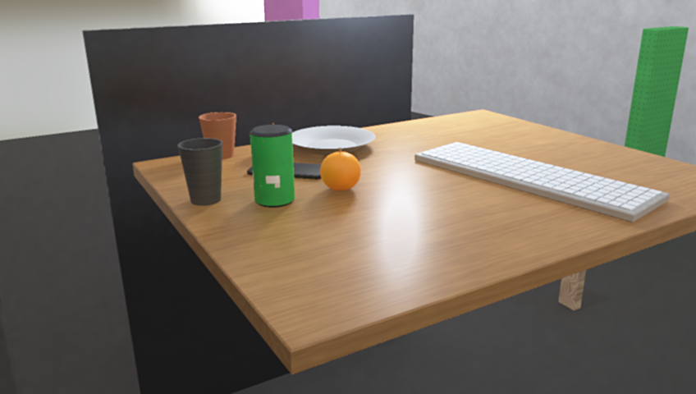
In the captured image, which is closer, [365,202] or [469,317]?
[365,202]

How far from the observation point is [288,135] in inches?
36.60

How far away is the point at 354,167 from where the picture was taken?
1.001 metres

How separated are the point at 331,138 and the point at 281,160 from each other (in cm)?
41.7

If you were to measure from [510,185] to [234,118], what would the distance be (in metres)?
0.551

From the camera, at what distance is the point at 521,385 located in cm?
193.7

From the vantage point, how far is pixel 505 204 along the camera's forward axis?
3.152 feet

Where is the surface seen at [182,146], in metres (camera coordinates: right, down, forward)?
(-0.267, -0.082, 0.966)

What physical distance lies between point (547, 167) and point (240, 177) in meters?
0.563

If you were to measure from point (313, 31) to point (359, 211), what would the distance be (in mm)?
894

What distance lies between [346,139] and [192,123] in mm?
488

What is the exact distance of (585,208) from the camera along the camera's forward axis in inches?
36.96

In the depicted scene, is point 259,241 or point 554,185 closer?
point 259,241

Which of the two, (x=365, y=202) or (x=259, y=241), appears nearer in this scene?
(x=259, y=241)

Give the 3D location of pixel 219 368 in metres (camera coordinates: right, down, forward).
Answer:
(-0.400, 0.535, 1.860)

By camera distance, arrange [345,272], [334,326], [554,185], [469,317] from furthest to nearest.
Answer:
[469,317], [554,185], [345,272], [334,326]

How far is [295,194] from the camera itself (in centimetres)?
101.2

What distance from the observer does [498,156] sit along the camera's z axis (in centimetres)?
115.4

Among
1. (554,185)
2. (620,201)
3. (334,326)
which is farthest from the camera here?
(554,185)

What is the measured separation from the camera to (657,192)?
3.146ft

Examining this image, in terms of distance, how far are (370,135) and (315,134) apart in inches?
5.15

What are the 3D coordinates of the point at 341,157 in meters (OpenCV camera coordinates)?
(-0.010, -0.067, 1.002)

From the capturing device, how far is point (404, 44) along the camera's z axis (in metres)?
1.846
